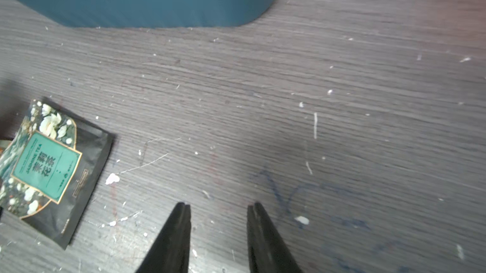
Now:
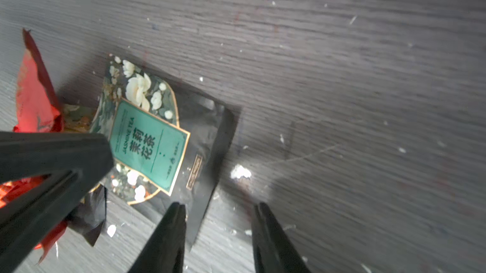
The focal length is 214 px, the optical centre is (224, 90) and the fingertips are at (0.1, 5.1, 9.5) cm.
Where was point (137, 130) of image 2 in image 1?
[42, 154]
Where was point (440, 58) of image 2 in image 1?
[210, 105]
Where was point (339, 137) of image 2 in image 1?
[169, 149]
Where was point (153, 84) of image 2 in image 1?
[62, 120]
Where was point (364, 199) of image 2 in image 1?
[178, 184]
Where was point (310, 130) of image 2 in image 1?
[155, 146]
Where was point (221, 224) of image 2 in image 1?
[94, 221]
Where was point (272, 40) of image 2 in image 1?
[140, 95]
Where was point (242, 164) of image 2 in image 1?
[114, 172]
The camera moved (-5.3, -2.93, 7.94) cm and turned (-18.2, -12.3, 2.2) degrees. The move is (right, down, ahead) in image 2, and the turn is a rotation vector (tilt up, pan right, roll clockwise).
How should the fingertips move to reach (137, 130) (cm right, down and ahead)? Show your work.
In image 1: (42, 154)
Lens distortion: small
Corrected for the turn = (42, 154) rotated by (18.2, 12.3, -2.2) degrees = (116, 85)
Shift in y = 85 - 130 = -45 px
Pixels from centre = 85 - 90 = -5 px
Depth = (focal length * move down - pixels from centre * move ahead) / shift = (214 * (-2.93) - (-5) * 7.94) / (-45) = (-627.02 - (-39.7)) / (-45) = -587.32 / (-45) = 13.1 cm
Right of the camera = (x - centre x) * depth / focal length = (137 - 224) * 13.1 / 214 = -5.3 cm
Down from the camera = (y - centre y) * depth / focal length = (130 - 90) * 13.1 / 214 = 2.4 cm
Offset = (right, down, depth) - fingertips = (-5.3, 2.4, 13.1) - (0.1, 5.1, 9.5) = (-5.4, -2.7, 3.6) cm
Between the fingers? no
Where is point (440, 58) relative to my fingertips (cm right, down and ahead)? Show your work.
In image 1: (210, 105)
Lens distortion: small
Corrected for the turn = (210, 105) rotated by (18.2, 12.3, -2.2) degrees = (256, 35)
Shift in x = 256 - 440 = -184 px
Pixels from centre = 256 - 224 = 32 px
Depth = (focal length * move right - pixels from centre * move ahead) / shift = (214 * (-5.3) - 32 * 7.94) / (-184) = (-1134.2 - 254.08) / (-184) = -1388.28 / (-184) = 7.5 cm
Right of the camera = (x - centre x) * depth / focal length = (440 - 224) * 7.5 / 214 = 7.6 cm
Down from the camera = (y - centre y) * depth / focal length = (58 - 90) * 7.5 / 214 = -1.1 cm
Offset = (right, down, depth) - fingertips = (7.6, -1.1, 7.5) - (0.1, 5.1, 9.5) = (7.5, -6.2, -2.0) cm
Between the fingers? no
